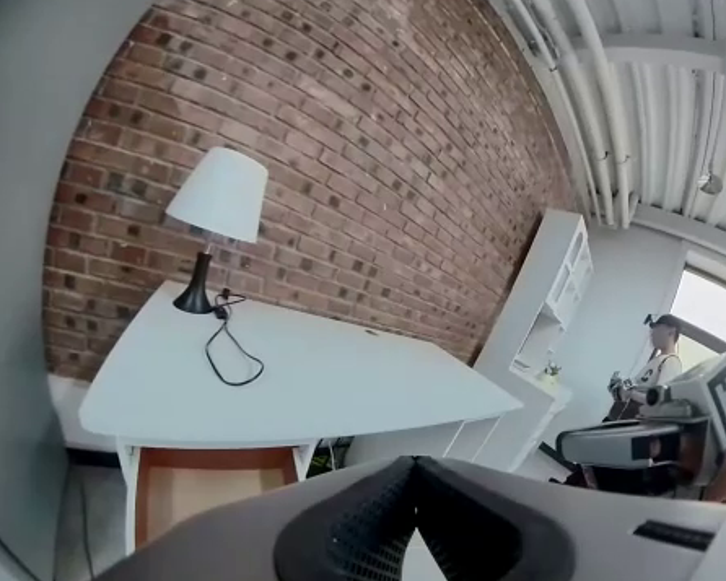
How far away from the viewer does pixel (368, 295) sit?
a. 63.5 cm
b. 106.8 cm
b. 106.8 cm
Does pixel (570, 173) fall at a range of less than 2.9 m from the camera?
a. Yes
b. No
a. Yes
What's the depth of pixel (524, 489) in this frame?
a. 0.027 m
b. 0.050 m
b. 0.050 m
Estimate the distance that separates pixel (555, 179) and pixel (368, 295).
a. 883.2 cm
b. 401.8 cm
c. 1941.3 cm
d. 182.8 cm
d. 182.8 cm
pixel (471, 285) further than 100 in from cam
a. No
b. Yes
a. No
